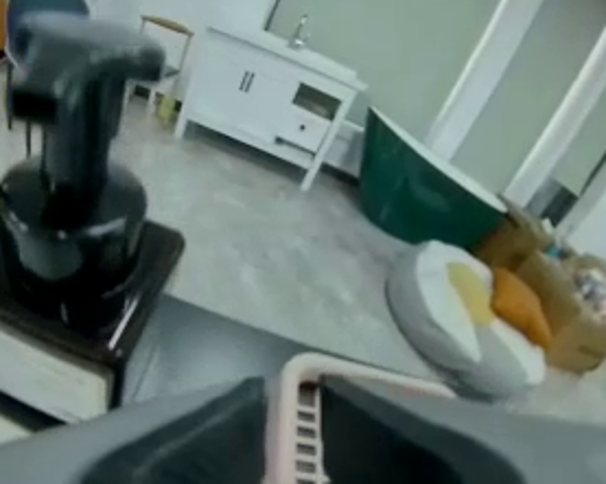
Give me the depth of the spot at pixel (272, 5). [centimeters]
approximately 200.8 centimeters
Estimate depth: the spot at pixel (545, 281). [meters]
approximately 1.781 meters
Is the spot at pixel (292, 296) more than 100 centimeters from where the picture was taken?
yes
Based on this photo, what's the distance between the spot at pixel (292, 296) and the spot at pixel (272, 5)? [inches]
approximately 79.3 inches
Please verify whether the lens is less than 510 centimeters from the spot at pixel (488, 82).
yes
